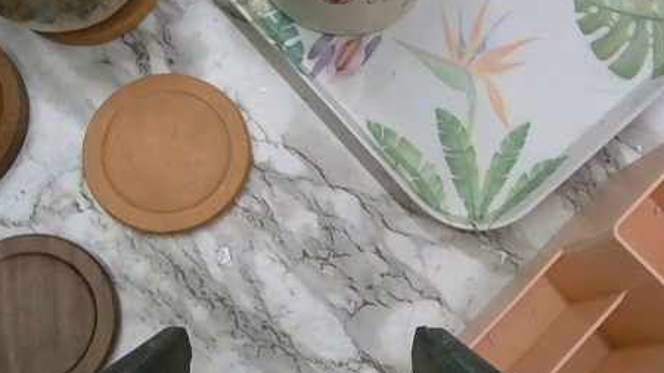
Operator: How far to the side of the end effector does the leaf-patterned tray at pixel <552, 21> lie, in m? Number only. Positive means left.
Robot: -0.143
Operator: what sideways move puts the gripper in line with the coaster at pixel <166, 152>, in m? Number only. Positive means left.
Robot: 0.077
